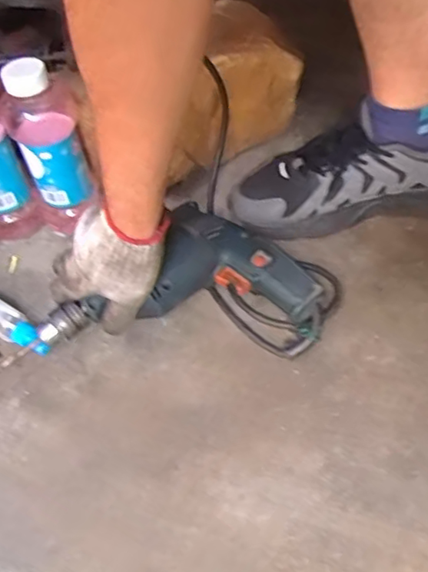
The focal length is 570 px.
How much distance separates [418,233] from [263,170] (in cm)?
18.8

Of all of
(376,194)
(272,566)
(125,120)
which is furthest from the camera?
(376,194)

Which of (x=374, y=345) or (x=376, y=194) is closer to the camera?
(x=374, y=345)

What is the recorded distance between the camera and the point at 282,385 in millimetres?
522

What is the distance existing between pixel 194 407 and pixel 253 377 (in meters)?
0.06

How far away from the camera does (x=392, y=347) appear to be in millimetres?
533

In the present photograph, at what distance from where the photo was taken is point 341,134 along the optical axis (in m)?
0.59

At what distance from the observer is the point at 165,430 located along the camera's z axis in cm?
50.1

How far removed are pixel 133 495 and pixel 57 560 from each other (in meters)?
0.07

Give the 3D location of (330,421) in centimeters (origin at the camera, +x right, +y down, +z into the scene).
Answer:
(10.3, 12.1, 49.4)

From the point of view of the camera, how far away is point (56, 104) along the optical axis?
23.27 inches

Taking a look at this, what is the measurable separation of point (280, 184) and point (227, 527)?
363 mm

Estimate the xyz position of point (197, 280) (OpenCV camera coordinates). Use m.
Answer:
(-0.017, -0.005, 0.568)

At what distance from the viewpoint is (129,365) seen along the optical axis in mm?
556

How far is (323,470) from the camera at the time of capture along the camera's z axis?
1.525 feet

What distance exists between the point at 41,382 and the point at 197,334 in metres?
0.16

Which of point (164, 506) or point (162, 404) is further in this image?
point (162, 404)

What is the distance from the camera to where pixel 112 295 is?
19.66 inches

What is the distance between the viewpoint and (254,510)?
1.474 ft

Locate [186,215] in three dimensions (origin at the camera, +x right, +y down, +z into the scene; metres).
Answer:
(-0.028, -0.071, 0.579)

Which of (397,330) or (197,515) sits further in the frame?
(397,330)

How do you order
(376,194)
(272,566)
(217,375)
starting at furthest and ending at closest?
(376,194), (217,375), (272,566)

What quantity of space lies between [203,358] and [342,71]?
0.73 meters
